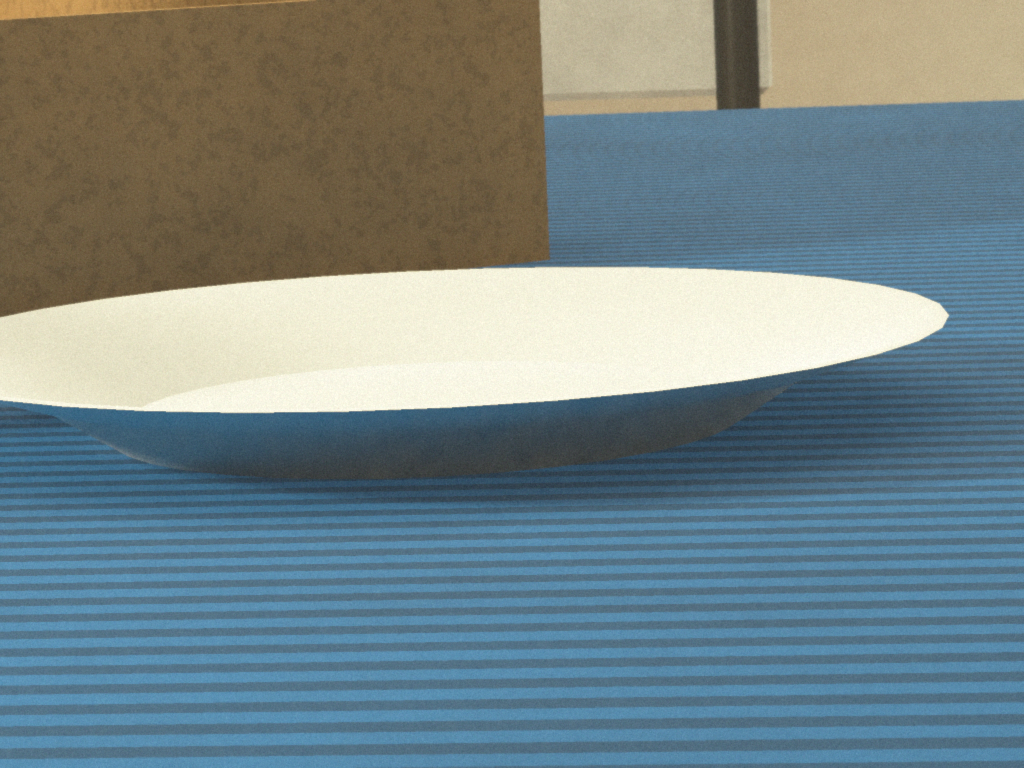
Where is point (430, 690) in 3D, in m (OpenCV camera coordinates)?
(-0.011, 0.041, 0.471)

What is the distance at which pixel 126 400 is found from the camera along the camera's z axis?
708mm

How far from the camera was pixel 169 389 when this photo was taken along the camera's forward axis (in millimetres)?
724

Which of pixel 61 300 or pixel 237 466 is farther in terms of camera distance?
pixel 61 300

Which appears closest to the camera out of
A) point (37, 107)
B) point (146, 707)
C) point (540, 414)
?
point (146, 707)

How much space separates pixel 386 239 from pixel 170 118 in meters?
0.07

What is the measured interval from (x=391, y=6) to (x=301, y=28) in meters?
0.03

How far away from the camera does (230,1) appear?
3.651ft

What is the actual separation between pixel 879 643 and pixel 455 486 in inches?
5.96

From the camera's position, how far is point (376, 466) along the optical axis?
63.1cm

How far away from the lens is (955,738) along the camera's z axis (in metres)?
0.43

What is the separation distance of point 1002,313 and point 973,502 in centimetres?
24.1

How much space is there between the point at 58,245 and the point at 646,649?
0.44 meters

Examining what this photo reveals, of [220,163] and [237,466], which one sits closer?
[237,466]

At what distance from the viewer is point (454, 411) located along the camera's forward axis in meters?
0.60

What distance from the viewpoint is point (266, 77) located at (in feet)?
3.03

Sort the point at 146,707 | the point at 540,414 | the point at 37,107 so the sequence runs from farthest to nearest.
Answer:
the point at 37,107 > the point at 540,414 > the point at 146,707

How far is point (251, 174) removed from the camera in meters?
0.93

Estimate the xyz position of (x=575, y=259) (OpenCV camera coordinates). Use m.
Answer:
(0.017, -0.034, 0.973)

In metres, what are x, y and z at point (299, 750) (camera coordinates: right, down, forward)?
(-0.027, 0.046, 0.442)

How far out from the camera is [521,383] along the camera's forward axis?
717mm

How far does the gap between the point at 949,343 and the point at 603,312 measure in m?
0.08

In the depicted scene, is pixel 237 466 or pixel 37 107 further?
pixel 37 107
